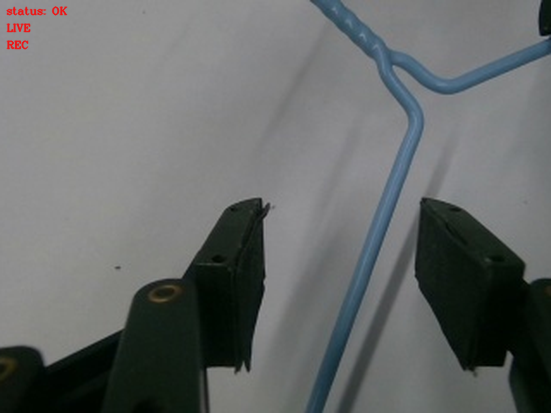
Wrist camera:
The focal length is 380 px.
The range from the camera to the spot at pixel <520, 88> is 13.9 cm.
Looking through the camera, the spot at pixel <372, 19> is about 16.8 cm away.
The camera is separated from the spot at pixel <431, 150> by 14.0 cm.
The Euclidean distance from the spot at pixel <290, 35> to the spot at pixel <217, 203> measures 8.9 cm.
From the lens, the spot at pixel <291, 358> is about 12.9 cm away.
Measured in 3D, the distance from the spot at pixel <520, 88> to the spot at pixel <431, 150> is 4.3 cm.
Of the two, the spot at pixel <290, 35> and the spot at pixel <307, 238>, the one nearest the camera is the spot at pixel <307, 238>.
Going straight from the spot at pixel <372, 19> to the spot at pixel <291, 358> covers 14.9 cm.
